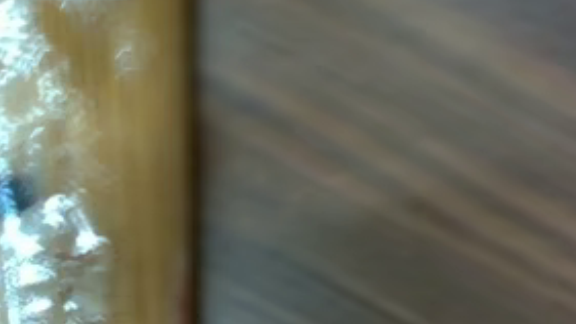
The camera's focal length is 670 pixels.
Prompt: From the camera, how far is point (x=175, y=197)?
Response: That's 15.7 centimeters.

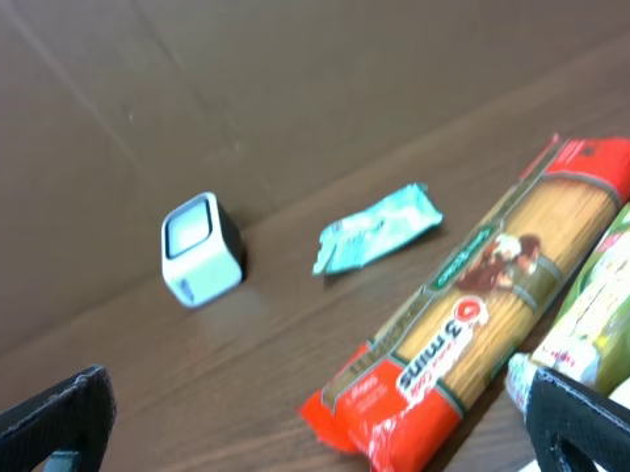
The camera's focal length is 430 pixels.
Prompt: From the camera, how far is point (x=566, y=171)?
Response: That's 31.1 centimeters.

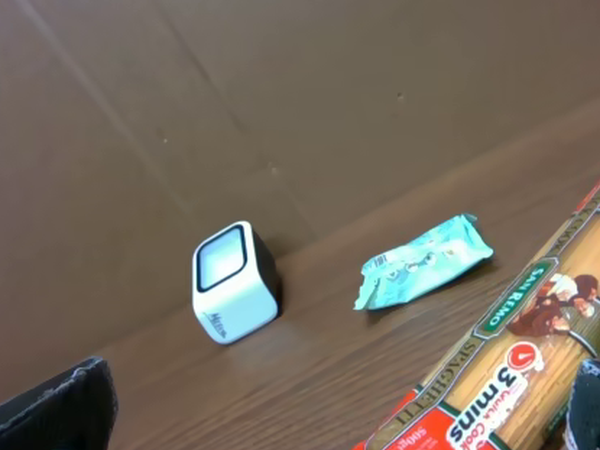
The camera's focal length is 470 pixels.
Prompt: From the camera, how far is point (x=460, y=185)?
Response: That's 55.7 centimeters.

